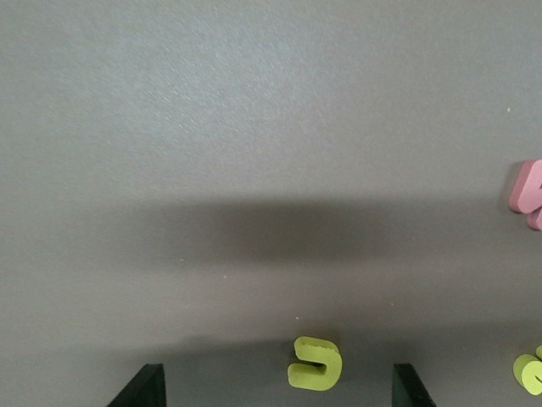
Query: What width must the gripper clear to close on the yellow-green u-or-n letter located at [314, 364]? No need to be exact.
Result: 23 mm
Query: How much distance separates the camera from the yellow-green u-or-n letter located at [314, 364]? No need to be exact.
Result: 191 mm
